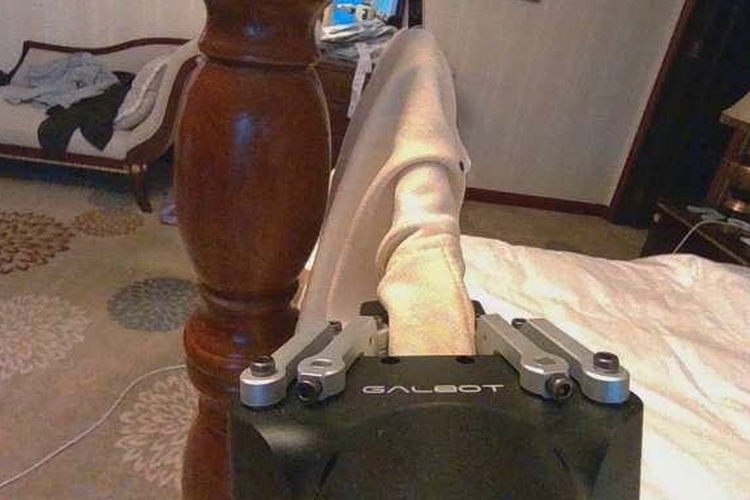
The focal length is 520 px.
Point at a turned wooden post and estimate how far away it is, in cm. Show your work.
Location: (251, 161)
Opposite edges: (175, 182), (327, 188)
Size in pixels = √((327 - 175)² + (188 - 182)²) = 152 px
Actual size ≈ 7.6 cm
Depth = focal length · actual size / size in pixels = 520 · 7.6 / 152 = 26.0 cm
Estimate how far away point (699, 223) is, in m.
2.273
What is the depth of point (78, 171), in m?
2.993
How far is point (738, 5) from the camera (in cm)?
315.3
